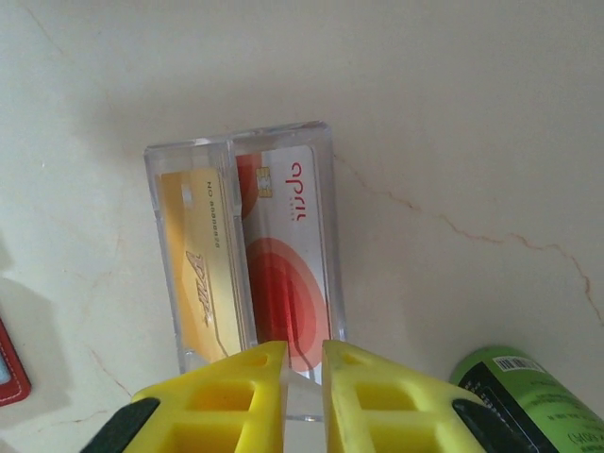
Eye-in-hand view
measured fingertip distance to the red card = 191 mm.
